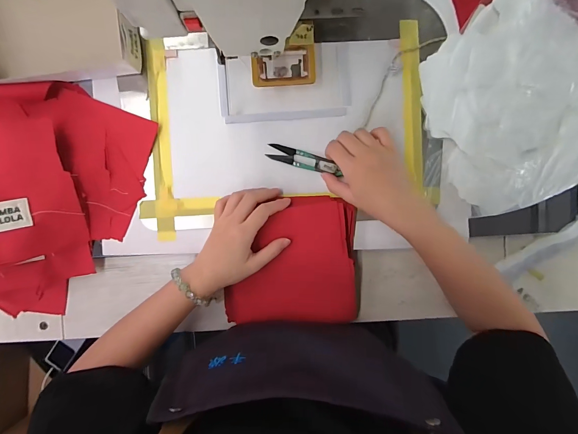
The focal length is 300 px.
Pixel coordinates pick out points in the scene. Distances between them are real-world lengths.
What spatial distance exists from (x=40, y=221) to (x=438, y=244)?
476 mm

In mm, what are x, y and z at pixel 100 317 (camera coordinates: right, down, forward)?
(-263, 140, 425)

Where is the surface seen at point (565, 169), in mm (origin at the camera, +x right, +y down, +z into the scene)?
(341, -59, 377)

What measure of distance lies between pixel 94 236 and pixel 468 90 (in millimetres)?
531

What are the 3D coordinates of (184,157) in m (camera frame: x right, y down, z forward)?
(-0.140, -0.080, 0.408)

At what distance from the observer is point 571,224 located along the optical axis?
16.36 inches

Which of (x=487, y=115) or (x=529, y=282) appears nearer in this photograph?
(x=487, y=115)

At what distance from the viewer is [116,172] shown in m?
0.41

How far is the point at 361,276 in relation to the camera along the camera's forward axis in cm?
43.8

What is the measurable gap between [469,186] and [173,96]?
413 millimetres

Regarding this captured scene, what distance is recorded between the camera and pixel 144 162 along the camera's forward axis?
1.345 feet

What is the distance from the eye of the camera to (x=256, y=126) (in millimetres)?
410

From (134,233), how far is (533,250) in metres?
0.56

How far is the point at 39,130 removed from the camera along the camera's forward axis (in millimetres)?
375

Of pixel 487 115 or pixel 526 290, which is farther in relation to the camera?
pixel 526 290

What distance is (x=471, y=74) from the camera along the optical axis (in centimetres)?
39.9

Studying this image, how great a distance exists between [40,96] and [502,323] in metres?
0.64

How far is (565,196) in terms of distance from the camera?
15.43 inches

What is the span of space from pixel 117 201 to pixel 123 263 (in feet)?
0.31

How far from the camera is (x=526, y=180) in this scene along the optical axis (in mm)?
385
